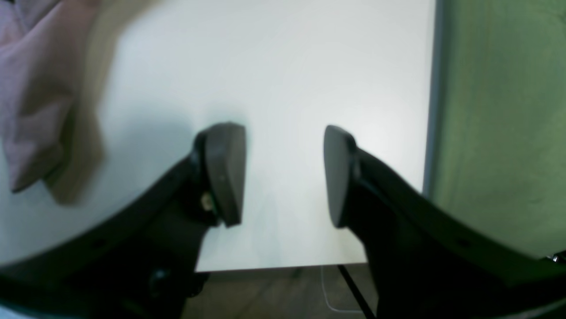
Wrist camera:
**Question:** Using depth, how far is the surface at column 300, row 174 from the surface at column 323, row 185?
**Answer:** I get 2.0 centimetres.

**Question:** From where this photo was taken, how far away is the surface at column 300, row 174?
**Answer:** The depth is 18.3 centimetres.

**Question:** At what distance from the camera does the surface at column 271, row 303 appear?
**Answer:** Depth: 92.8 centimetres.

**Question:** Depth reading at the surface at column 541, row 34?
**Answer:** 18.7 centimetres or so.

